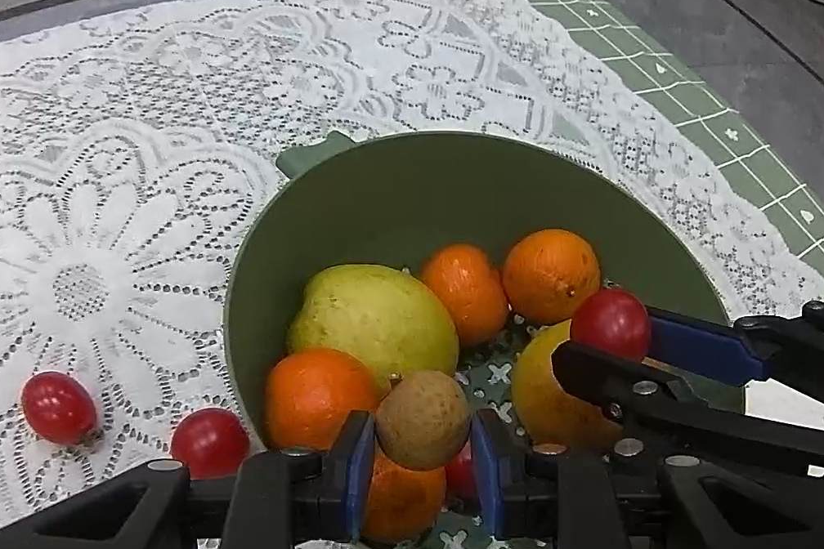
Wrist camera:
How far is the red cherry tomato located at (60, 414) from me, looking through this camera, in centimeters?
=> 21 cm
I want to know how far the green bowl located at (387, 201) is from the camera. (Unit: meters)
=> 0.27 m
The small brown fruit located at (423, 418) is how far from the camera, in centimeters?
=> 15 cm
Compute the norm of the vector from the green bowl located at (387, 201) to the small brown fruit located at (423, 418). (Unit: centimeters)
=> 14 cm
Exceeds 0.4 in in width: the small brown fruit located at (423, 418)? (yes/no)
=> yes
